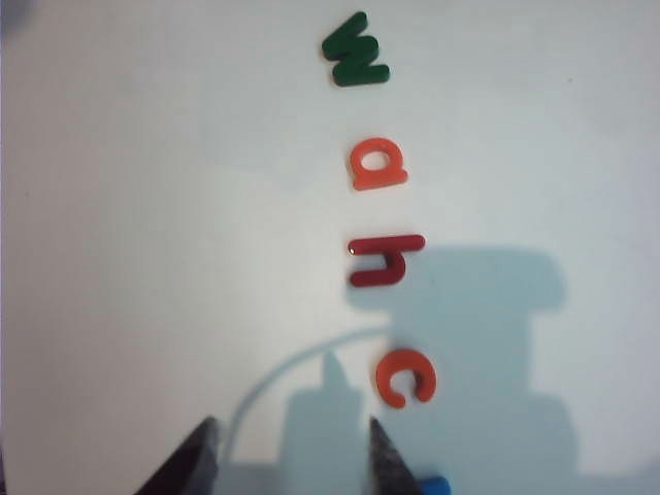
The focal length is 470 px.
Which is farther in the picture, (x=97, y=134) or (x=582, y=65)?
(x=97, y=134)

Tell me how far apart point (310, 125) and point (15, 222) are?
5.76 inches

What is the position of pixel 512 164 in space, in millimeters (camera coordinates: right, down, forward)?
(74, -34, 197)

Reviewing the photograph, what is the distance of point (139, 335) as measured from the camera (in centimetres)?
20.8

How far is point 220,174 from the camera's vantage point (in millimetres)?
212

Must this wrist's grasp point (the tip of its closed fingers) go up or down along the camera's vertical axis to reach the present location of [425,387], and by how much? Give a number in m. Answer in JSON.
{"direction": "down", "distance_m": 0.019}

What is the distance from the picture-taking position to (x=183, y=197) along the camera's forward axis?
213mm

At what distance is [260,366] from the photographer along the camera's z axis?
0.20m

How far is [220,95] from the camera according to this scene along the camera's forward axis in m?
0.22

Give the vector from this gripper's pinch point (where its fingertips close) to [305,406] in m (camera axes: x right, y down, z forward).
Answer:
(-0.004, 0.030, 0.100)

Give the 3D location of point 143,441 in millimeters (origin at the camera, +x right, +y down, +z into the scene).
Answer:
(-82, 84, 202)

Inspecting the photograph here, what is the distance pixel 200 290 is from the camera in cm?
20.7

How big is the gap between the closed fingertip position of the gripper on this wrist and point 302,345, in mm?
103

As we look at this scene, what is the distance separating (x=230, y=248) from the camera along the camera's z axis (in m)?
0.21

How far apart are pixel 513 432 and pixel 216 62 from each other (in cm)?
20.5

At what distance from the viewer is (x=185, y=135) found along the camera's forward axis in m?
0.22

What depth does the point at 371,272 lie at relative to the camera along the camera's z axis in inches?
7.71

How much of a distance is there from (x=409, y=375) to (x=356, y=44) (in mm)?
144

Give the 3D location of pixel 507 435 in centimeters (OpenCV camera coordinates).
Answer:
(6.8, 7.5, 18.5)

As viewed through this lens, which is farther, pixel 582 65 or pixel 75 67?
pixel 75 67

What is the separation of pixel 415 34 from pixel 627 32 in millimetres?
89

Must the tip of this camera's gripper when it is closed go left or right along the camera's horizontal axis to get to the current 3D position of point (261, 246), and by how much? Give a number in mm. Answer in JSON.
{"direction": "left", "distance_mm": 24}

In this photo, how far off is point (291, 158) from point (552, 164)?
0.11 meters

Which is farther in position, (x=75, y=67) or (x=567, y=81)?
(x=75, y=67)

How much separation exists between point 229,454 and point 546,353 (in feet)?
0.45
